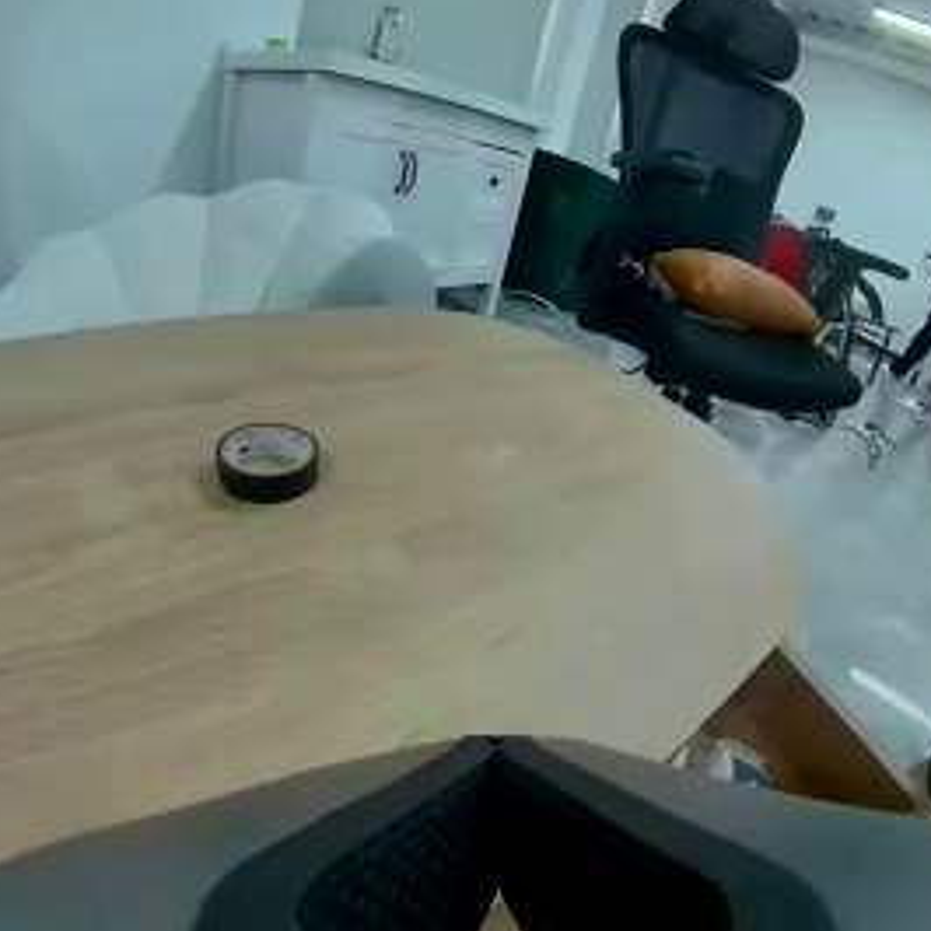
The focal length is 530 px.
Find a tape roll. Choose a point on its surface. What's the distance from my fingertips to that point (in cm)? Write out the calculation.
Where the fingertips would meet: pixel (523, 728), depth ≈ 11.0 cm
Tape roll: pixel (271, 460), depth ≈ 27.3 cm
Ahead = object depth - fingertip depth = 27.3 - 11.0 = 16.3 cm
Right of the fingertips ≈ -12.5 cm
Down from the fingertips ≈ -6.7 cm
Straight-line distance = √(ahead² + right² + down²) = √(16.3² + (-12.5)² + (-6.7)²) = 21.6 cm
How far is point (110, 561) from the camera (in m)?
0.21
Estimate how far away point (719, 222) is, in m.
1.10
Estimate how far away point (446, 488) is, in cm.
31.8
